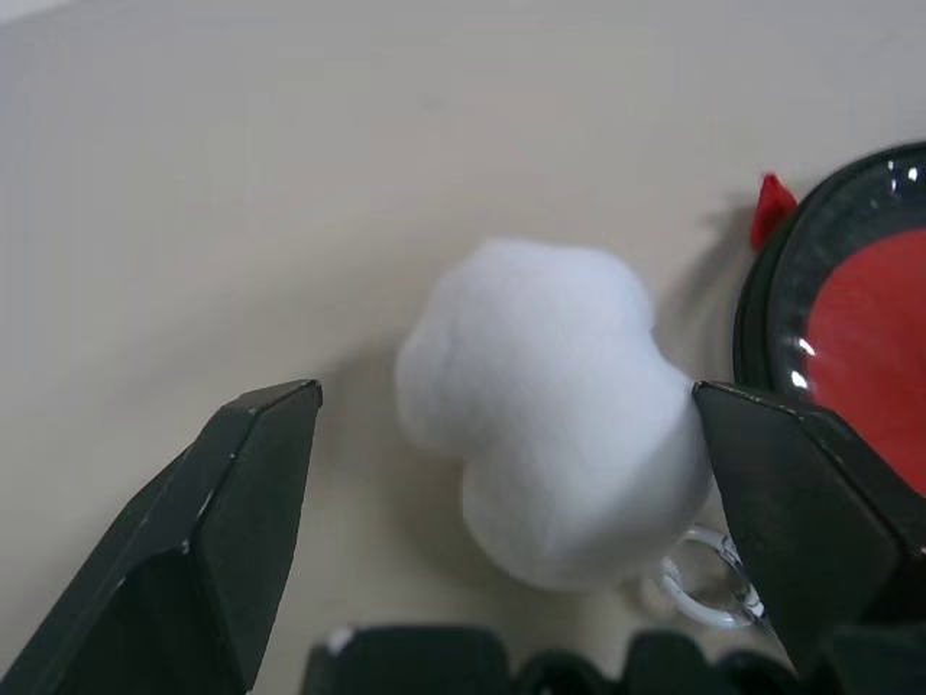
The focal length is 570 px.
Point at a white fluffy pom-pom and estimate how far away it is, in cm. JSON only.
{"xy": [557, 436], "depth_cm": 9.1}
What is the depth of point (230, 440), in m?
0.070
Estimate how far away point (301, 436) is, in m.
0.092
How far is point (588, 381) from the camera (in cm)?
9.3
